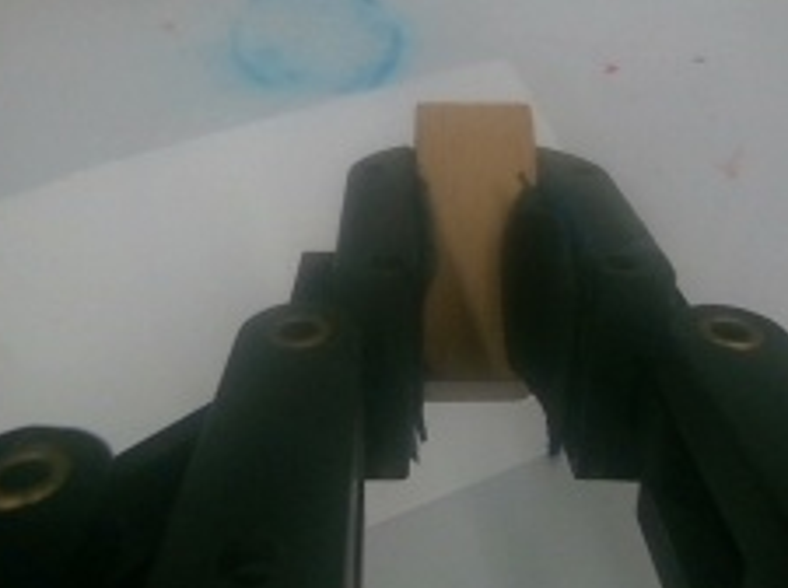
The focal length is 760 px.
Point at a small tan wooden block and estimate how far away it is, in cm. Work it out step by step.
Location: (474, 138)
Edge pixels: (476, 106), (476, 379)
Apparent span = 379 − 106 = 273 px
True span ≈ 3.7 cm
Depth = focal length × true span ÷ apparent span = 760 × 3.7 ÷ 273 = 10.3 cm
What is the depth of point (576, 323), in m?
0.08
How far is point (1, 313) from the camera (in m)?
0.17
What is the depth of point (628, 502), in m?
0.16
